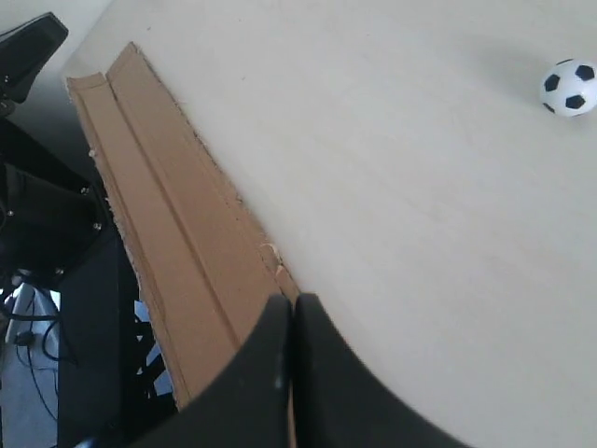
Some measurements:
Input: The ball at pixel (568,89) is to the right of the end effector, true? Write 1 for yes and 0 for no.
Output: 1
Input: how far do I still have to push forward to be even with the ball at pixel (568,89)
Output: ~18.6 cm
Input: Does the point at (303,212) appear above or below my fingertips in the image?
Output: above
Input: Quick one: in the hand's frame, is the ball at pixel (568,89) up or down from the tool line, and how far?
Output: up: 3.9 cm
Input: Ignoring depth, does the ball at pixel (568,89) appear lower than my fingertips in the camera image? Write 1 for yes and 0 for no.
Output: 0
